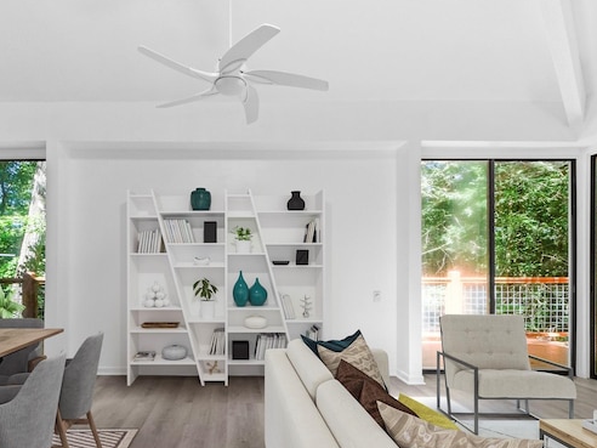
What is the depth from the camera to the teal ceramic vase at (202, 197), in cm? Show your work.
Edge pixels: (200, 187), (200, 211)
Physical size across the view ≈ 26.0 cm
Size in the image = 211 - 187 = 24 px
Focal length ≈ 460 px
Depth = focal length · physical size / size in the image = 460 · 26.0 / 24 = 498.3 cm
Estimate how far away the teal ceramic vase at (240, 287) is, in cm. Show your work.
Edge pixels: (240, 271), (240, 307)
Physical size across the view ≈ 38.3 cm
Size in the image = 307 - 271 = 36 px
Depth = focal length · physical size / size in the image = 460 · 38.3 / 36 = 489.4 cm
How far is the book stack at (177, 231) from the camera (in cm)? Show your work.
Edge pixels: (165, 231), (193, 231)
Physical size across the view ≈ 30.6 cm
Size in the image = 193 - 165 = 28 px
Depth = focal length · physical size / size in the image = 460 · 30.6 / 28 = 502.7 cm
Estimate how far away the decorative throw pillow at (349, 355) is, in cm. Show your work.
Edge pixels: (359, 331), (384, 389)
Physical size across the view ≈ 33.4 cm
Size in the image = √((384 - 359)² + (389 - 331)²) = 63 px
Depth = focal length · physical size / size in the image = 460 · 33.4 / 63 = 243.9 cm
